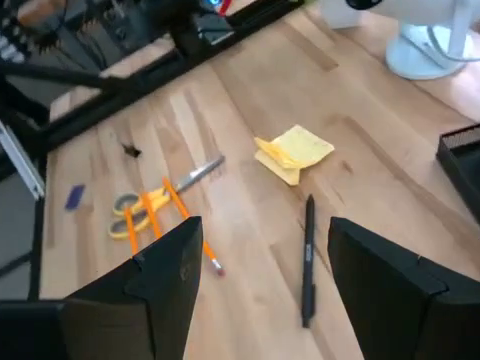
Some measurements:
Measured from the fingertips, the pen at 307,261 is 0.246 m away.
